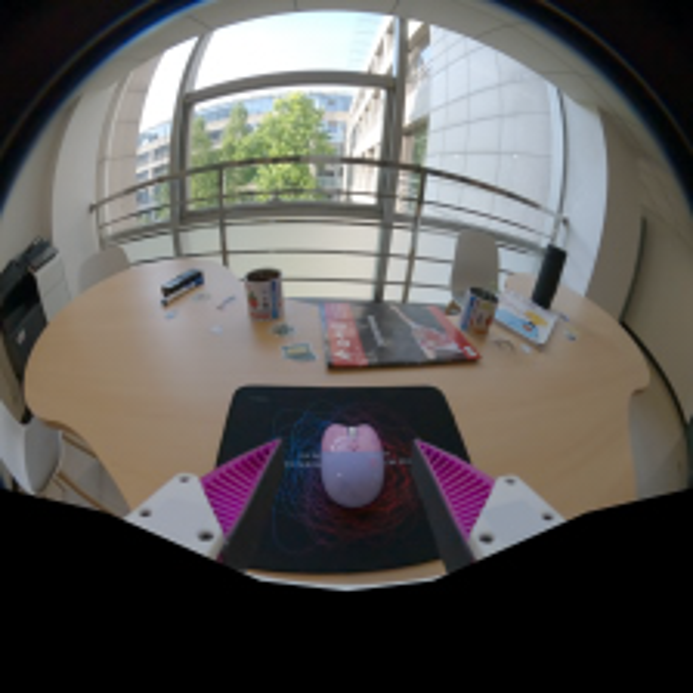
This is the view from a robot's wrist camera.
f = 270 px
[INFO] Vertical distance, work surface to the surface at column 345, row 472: 0.038 meters
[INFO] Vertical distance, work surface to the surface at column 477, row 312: 0.054 meters
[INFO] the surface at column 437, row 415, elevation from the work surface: 0.000 meters
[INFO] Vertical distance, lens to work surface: 0.269 meters
